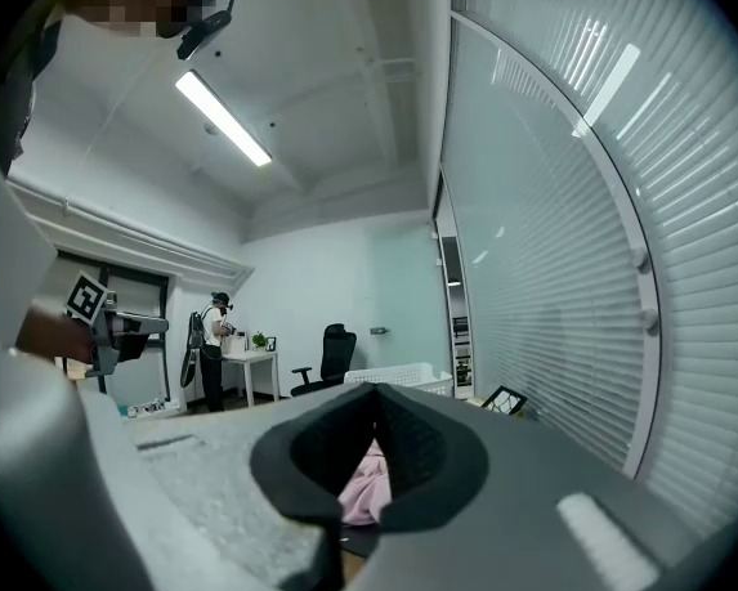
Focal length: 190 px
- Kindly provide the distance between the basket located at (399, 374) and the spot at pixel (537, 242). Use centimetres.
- The distance is about 72.6 cm.
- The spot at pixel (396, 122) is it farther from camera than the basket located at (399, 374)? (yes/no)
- Yes
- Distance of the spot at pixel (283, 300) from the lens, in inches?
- 107.2 in or so.
